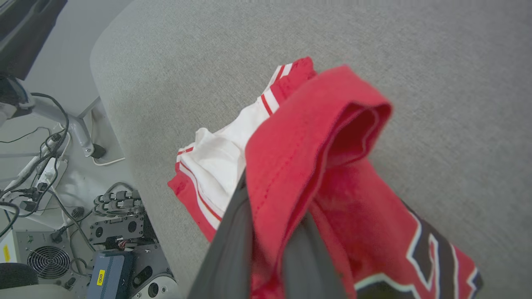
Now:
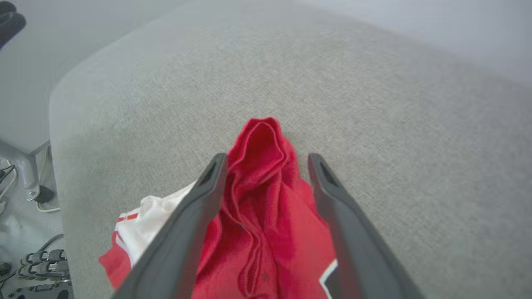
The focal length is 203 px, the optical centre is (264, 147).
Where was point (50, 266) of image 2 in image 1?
[119, 204]
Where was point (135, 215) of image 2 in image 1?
[191, 148]
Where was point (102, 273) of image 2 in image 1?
[171, 195]
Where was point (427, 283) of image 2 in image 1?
[442, 191]
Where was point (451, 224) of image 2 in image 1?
[471, 144]
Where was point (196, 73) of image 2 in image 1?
[224, 20]
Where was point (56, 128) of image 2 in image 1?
[105, 86]
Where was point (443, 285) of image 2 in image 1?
[457, 192]
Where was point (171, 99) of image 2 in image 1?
[204, 48]
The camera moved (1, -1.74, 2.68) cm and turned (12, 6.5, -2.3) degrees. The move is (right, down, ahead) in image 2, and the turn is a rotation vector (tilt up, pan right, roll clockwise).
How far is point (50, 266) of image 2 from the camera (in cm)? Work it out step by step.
Match in image 1: (119, 204)
Lens distortion: too large to triangulate
Depth by eye ≈ 35.5 cm
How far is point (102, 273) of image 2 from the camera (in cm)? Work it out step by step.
Match in image 1: (171, 195)
Lens distortion: too large to triangulate
Depth by eye ≈ 17.3 cm
